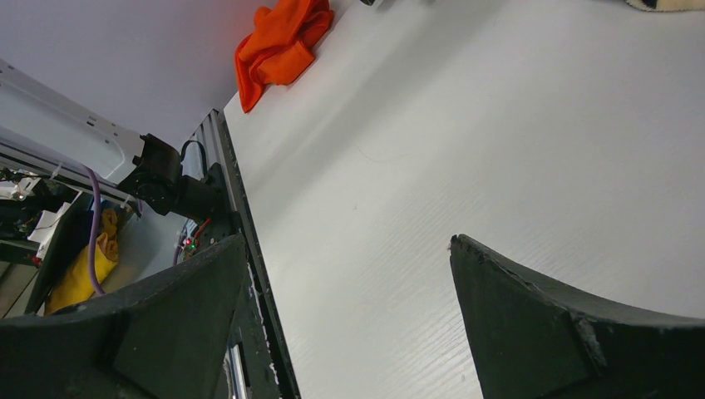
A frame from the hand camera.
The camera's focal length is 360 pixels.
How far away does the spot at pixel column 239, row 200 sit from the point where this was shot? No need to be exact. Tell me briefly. 56cm, roughly.
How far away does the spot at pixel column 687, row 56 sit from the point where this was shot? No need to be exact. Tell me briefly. 24cm, roughly.
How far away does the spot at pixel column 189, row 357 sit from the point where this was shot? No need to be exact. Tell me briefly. 10cm, roughly.
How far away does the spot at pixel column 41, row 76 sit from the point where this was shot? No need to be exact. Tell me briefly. 66cm, roughly.
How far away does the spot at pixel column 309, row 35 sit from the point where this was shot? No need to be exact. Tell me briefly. 59cm, roughly.
